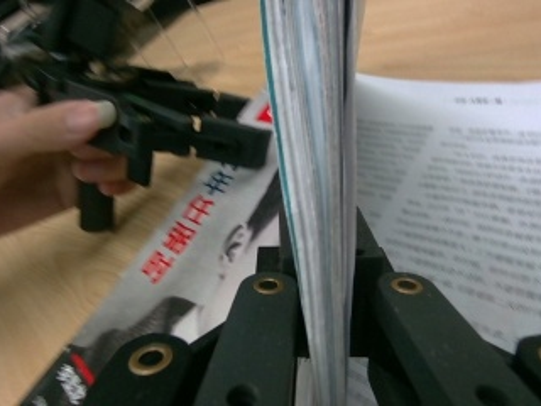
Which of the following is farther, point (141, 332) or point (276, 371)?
point (141, 332)

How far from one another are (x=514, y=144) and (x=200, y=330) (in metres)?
0.168

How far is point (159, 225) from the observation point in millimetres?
242

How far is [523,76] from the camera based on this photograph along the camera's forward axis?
0.190m

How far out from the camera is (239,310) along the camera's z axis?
6.6 centimetres

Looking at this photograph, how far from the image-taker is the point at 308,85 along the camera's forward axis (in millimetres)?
63

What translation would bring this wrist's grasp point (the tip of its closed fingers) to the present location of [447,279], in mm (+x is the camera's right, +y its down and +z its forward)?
(55, 23, 27)

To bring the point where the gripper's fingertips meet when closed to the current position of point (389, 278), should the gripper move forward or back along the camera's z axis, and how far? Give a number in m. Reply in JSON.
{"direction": "back", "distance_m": 0.036}

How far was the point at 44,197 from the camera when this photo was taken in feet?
0.818

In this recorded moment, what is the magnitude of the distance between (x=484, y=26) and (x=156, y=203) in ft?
0.848

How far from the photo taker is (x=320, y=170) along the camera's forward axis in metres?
0.065

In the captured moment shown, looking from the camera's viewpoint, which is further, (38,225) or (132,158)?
(38,225)

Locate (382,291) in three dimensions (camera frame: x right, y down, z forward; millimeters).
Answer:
(22, 17, 71)

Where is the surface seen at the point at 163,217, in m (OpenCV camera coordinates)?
(-0.075, 0.010, 0.259)

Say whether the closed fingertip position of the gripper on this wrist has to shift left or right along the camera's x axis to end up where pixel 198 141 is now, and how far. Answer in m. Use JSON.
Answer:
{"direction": "left", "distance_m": 0.048}

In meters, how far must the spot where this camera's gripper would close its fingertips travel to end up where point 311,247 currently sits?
0.045

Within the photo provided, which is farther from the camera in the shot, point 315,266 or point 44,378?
point 44,378

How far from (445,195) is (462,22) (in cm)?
16.1

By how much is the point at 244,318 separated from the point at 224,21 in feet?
1.861

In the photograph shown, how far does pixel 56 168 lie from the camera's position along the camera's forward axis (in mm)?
248

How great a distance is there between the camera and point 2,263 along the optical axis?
0.334 meters

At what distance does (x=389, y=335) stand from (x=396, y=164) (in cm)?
14.0

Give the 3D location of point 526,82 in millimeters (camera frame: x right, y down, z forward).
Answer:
(134, -63, 186)

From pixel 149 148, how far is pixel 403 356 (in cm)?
15.5

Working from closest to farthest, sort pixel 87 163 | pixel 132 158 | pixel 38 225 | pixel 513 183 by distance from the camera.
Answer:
pixel 513 183, pixel 132 158, pixel 87 163, pixel 38 225

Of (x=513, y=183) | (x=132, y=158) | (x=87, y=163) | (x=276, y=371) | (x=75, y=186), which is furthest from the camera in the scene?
(x=75, y=186)

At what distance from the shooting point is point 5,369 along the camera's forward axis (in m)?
0.232
